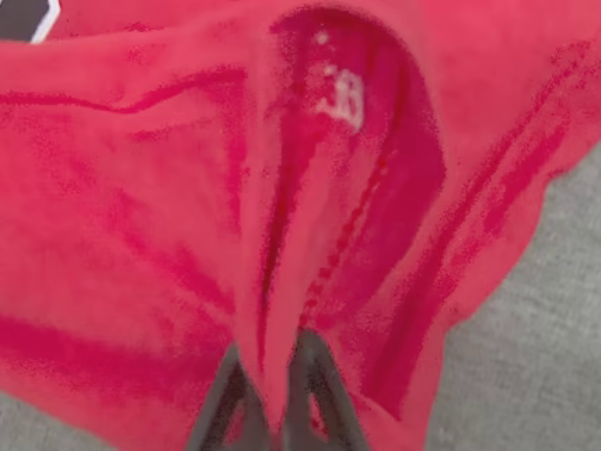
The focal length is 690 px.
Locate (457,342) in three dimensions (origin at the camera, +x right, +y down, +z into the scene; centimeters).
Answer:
(3.5, 2.6, 15.6)

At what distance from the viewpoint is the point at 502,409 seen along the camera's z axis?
0.152 meters

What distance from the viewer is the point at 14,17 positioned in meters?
0.185

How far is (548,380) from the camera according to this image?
153 millimetres

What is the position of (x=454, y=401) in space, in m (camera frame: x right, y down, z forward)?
(0.034, 0.039, 0.154)

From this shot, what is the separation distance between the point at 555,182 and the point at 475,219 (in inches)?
0.95

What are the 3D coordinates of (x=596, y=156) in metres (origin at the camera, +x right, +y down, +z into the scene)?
(0.068, -0.016, 0.166)

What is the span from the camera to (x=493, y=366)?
15.5cm

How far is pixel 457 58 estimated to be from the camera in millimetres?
163

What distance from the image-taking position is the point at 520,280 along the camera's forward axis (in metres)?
0.159

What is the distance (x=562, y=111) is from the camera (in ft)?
0.539

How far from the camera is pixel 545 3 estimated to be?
0.552 feet

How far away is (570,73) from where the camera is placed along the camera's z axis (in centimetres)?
16.5
